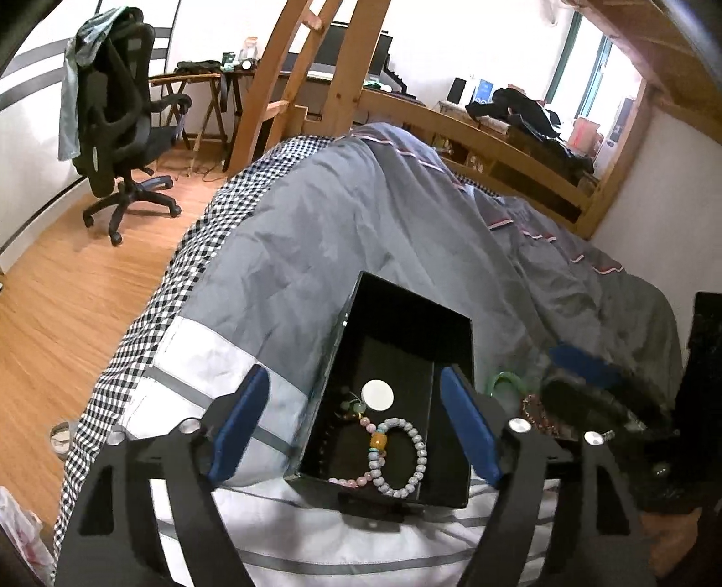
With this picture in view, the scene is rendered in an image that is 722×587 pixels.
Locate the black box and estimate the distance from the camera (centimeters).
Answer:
[405,316], 26.7 centimeters

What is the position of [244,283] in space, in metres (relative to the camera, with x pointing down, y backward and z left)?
(-0.009, -0.216, 0.095)

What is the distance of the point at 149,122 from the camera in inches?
29.91

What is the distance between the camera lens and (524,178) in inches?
35.25

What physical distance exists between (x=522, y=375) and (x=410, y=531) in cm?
24.3

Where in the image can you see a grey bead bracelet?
[398,457]

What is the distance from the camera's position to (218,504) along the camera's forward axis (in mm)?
115

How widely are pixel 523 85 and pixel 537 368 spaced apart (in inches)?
83.46

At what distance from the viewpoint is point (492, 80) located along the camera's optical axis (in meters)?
1.410

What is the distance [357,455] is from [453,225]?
1.193ft

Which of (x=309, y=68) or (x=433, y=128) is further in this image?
(x=433, y=128)

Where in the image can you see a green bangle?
[509, 378]

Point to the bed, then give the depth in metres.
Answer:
(341,252), 0.323 metres

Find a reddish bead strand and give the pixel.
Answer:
(535, 409)

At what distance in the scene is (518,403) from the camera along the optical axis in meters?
0.286

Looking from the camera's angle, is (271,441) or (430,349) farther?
(430,349)

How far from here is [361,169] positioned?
0.437m

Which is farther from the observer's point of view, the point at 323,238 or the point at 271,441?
the point at 323,238

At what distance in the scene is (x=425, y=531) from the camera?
0.159 metres

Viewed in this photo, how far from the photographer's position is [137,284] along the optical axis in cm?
83.9

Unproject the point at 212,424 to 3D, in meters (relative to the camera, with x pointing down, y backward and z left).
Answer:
(0.040, -0.071, 0.046)

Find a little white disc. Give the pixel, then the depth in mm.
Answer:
[378, 394], 244 mm

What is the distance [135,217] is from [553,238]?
176.6cm
